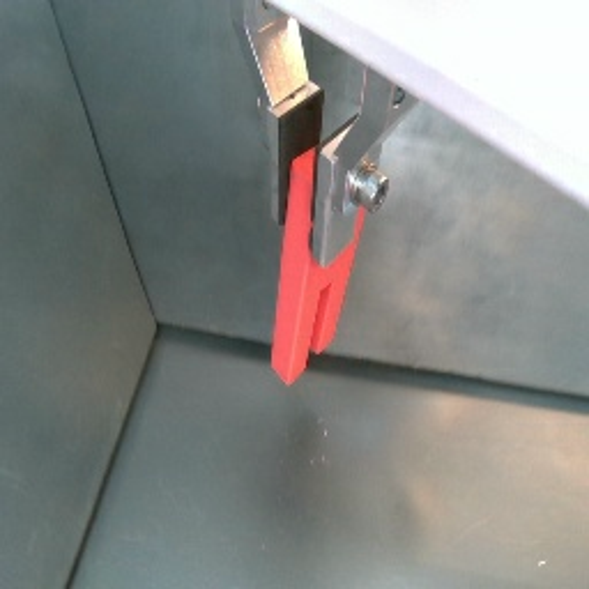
Q: Tell me the distance between the camera and pixel <532, 366>. Give it in inches. A rough figure will do.
A: Somewhere near 10 in.
Q: Estimate the camera's range to pixel <323, 399>. Give it in inches. A rough figure will do.
A: It's roughly 10 in from the lens.
Q: Tell me the distance from the viewpoint to pixel <399, 403>. Give it in inches. A rough figure will do.
A: Looks like 10 in.
Q: Pixel <440, 132> closer than 5 in to the lens?
A: no
